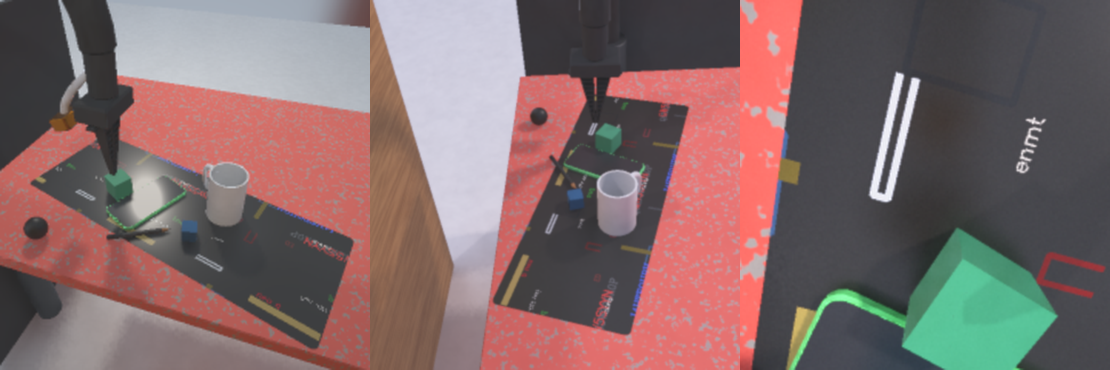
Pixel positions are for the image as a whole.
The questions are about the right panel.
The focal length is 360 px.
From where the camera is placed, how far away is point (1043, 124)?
14.6 cm

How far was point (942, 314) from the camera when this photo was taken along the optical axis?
0.12m

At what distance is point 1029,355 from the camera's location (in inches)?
6.33

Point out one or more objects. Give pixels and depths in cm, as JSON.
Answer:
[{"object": "block", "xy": [976, 312], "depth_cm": 11.8}]

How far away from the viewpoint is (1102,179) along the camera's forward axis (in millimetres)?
148
